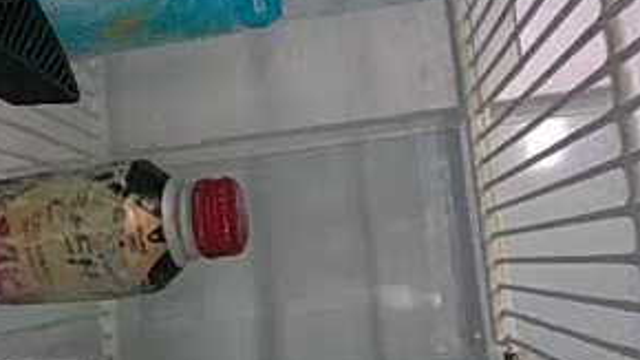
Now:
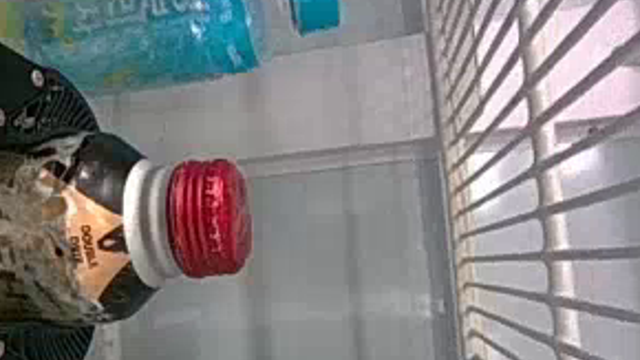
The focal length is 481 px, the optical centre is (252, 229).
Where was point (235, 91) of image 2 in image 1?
[239, 62]
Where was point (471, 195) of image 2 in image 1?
[499, 166]
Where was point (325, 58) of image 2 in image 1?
[336, 25]
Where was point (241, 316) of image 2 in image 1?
[250, 304]
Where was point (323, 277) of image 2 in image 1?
[337, 259]
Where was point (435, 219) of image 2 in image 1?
[456, 196]
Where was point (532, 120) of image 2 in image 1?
[612, 59]
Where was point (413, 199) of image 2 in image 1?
[433, 175]
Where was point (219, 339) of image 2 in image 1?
[226, 328]
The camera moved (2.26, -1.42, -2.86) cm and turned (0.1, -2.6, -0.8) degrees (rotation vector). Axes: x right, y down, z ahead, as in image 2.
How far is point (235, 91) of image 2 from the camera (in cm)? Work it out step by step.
Match in image 1: (239, 62)
Lens distortion: small
Without the rotation = (239, 62) rotated by (-0.1, 2.6, 0.8) degrees = (263, 63)
Parallax in x = 263 - 235 = 28 px
Pixels from centre = 263 - 252 = 11 px
Depth = (focal length * move right - pixels from centre * move ahead) / parallax = (481 * 2.26 - 11 * (-2.86)) / 28 = (1087.06 - (-31.46)) / 28 = 1118.52 / 28 = 39.9 cm
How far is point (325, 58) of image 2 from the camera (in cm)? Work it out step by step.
Match in image 1: (336, 25)
Lens distortion: small
Without the rotation = (336, 25) rotated by (-0.1, 2.6, 0.8) degrees = (361, 25)
Parallax in x = 361 - 325 = 36 px
Pixels from centre = 361 - 252 = 109 px
Depth = (focal length * move right - pixels from centre * move ahead) / parallax = (481 * 2.26 - 109 * (-2.86)) / 36 = (1087.06 - (-311.74)) / 36 = 1398.8 / 36 = 38.9 cm
